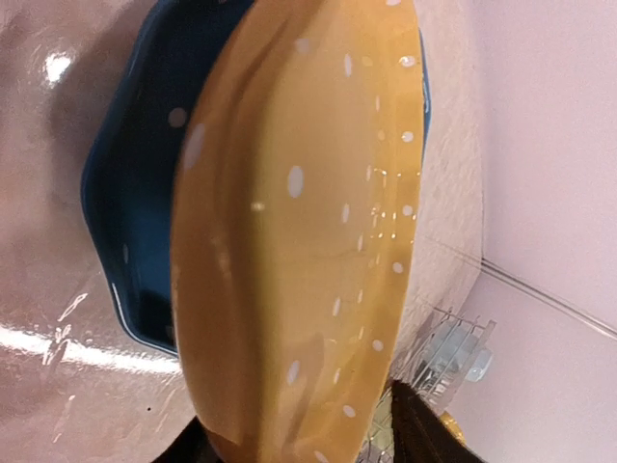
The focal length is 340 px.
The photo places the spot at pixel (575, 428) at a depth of 67 centimeters.
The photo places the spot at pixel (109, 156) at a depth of 9 centimeters.
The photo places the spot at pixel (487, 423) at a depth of 80 centimeters.
